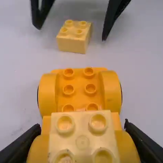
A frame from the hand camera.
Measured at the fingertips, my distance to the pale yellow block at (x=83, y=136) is 1.2 inches.
